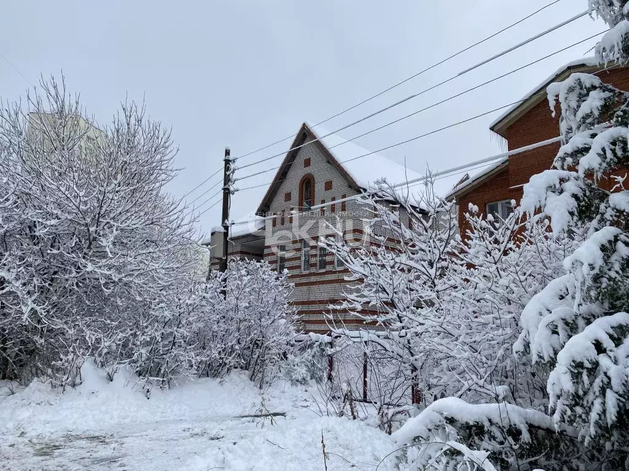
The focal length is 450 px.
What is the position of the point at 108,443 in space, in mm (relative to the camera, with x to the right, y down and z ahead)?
(-3116, 3153, 6824)

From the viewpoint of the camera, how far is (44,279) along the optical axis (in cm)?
962

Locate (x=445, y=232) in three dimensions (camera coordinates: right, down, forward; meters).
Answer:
(2.26, -0.06, 7.77)

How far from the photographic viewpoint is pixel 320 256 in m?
20.0

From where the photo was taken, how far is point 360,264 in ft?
24.1

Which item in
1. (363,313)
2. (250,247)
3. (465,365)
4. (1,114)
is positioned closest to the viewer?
(465,365)

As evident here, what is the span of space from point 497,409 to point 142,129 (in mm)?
10994

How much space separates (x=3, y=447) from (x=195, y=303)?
204 inches

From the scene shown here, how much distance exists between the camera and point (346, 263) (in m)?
7.34

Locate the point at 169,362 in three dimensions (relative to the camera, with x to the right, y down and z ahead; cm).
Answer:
(-345, 304, 1077)

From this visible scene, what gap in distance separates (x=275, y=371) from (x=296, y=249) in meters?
8.46

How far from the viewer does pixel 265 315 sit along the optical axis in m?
12.6

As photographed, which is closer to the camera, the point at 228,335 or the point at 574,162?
the point at 574,162

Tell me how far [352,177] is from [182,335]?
1022cm

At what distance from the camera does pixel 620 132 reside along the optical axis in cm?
357

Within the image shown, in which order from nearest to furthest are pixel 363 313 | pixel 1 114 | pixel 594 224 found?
pixel 594 224 → pixel 1 114 → pixel 363 313

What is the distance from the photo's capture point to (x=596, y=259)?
10.7ft

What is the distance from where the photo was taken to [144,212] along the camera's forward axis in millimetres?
11094

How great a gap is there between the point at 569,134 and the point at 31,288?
31.3ft

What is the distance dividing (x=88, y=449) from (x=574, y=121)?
7317mm

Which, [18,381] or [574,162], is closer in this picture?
[574,162]

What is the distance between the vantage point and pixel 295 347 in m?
13.7
